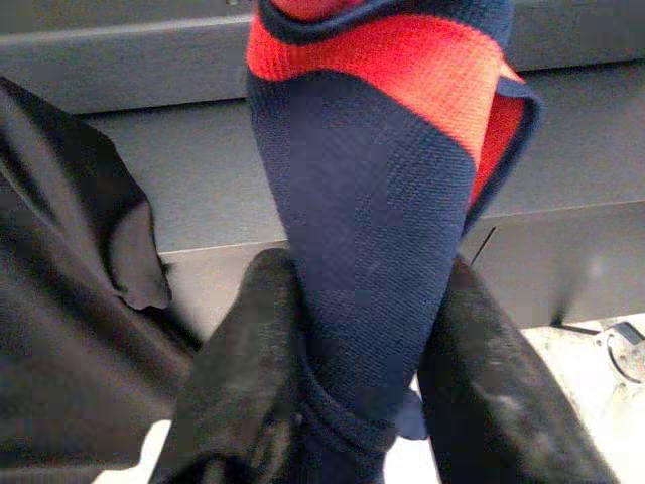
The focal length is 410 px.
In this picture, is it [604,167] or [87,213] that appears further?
[604,167]

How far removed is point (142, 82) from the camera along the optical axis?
340mm

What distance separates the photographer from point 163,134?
36.7cm

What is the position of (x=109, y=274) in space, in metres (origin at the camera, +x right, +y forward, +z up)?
(-0.156, 0.292, -0.023)

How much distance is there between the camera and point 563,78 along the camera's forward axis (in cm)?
41.0

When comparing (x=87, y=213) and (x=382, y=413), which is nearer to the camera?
(x=382, y=413)

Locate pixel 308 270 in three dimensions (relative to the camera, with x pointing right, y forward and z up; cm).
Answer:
(-0.3, 7.2, -0.5)

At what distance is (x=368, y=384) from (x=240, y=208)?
272 mm

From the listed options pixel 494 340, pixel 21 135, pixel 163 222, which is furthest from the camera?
pixel 163 222

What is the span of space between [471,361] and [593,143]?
0.39 m

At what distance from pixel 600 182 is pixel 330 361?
36.3cm

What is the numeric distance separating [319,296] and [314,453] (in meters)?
0.03

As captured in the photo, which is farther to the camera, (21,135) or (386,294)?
(21,135)

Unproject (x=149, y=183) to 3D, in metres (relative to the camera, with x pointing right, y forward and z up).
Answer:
(-0.149, 0.344, 0.050)

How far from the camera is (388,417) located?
7.7 cm

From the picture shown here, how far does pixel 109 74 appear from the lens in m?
0.33

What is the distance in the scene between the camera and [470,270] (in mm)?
74

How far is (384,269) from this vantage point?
0.07 metres

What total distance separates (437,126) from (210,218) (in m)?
0.29

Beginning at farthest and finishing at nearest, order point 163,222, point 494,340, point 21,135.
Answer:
1. point 163,222
2. point 21,135
3. point 494,340

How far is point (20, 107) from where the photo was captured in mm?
225

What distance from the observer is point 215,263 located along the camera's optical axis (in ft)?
1.07

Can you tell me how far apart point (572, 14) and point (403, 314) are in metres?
0.41
